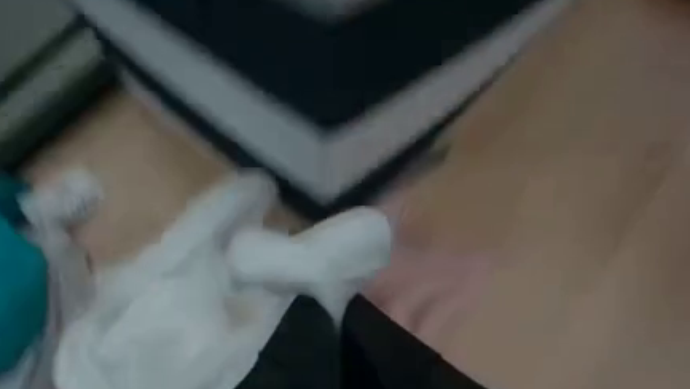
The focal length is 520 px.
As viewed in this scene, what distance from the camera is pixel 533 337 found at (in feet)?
0.99

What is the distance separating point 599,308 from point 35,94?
414 mm

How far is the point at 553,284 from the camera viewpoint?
1.041 feet

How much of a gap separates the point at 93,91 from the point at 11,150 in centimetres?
7.3

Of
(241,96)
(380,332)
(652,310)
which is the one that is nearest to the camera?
(380,332)

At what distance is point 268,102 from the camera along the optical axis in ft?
0.67

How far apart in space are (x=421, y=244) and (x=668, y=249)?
5.80 inches

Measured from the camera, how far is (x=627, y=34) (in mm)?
410

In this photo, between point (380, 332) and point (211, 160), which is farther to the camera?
point (211, 160)

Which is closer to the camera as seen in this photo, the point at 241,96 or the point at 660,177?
the point at 241,96

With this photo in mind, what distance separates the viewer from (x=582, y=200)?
1.131ft

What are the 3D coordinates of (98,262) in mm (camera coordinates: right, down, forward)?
(-163, 44, 322)

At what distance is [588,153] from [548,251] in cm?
7.9

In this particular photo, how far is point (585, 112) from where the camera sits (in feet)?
1.24

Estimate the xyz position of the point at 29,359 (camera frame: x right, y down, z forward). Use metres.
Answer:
(-0.171, 0.089, 0.258)

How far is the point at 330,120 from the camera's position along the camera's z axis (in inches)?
7.03

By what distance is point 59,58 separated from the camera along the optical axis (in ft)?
1.29

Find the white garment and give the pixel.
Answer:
(305, 249)
